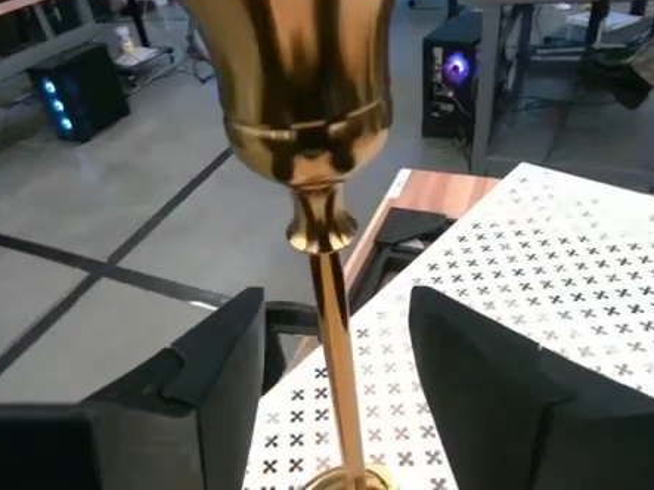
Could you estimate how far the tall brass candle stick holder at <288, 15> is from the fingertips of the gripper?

66 mm

